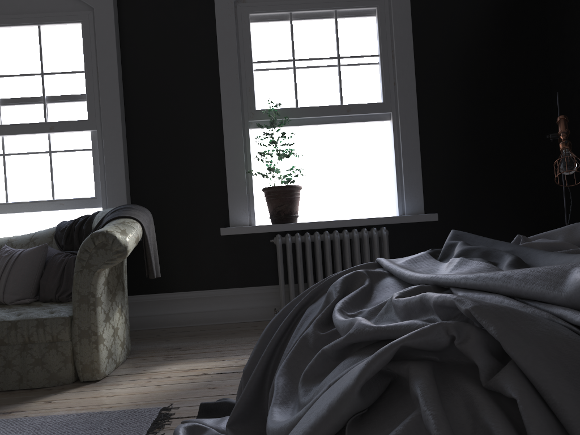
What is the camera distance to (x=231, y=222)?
185 inches

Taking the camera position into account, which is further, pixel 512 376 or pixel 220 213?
pixel 220 213

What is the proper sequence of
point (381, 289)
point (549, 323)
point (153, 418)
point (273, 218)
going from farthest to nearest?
point (273, 218) → point (153, 418) → point (381, 289) → point (549, 323)

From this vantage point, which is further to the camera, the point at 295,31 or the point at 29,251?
the point at 295,31

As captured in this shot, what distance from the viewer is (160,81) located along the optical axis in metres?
4.80

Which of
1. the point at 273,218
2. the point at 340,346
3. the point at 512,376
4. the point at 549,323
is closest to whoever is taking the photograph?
the point at 512,376

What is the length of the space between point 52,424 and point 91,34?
360cm

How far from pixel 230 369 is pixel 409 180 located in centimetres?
255

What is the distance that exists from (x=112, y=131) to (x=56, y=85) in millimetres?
688

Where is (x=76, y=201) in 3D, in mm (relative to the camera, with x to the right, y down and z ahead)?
(-2005, -246, 4710)

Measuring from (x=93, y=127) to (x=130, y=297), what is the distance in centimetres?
162

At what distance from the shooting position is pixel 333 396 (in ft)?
3.03

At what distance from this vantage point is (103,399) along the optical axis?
2.78 metres

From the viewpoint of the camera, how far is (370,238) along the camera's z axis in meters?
4.62

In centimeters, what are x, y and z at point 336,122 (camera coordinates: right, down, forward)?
(44, -100, 481)

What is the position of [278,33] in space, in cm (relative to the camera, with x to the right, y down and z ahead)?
(-10, -184, 476)

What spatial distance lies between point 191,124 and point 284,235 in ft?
4.52

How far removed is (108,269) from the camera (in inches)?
129

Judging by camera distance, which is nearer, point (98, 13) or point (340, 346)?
point (340, 346)

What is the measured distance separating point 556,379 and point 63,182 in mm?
4768

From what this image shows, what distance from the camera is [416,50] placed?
4892 mm

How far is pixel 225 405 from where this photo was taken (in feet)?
7.73

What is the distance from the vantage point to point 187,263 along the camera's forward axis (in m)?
4.81
